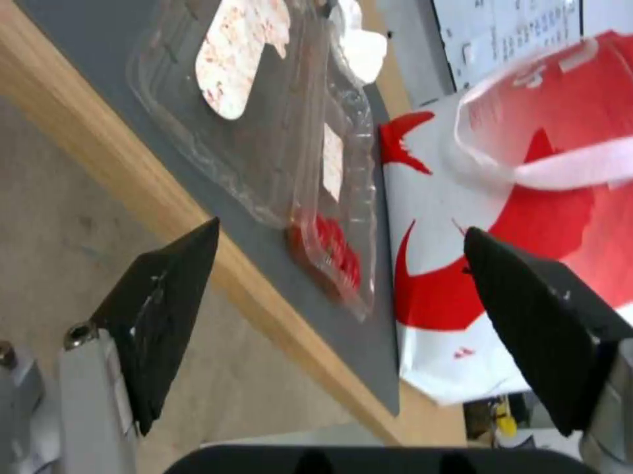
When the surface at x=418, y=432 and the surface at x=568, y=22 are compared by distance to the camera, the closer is the surface at x=418, y=432.
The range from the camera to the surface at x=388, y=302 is 36.3 centimetres.
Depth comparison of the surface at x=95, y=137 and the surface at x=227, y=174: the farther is the surface at x=227, y=174.
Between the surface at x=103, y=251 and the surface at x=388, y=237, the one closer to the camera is the surface at x=388, y=237.
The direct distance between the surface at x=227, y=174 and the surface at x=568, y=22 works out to 341.6 centimetres.
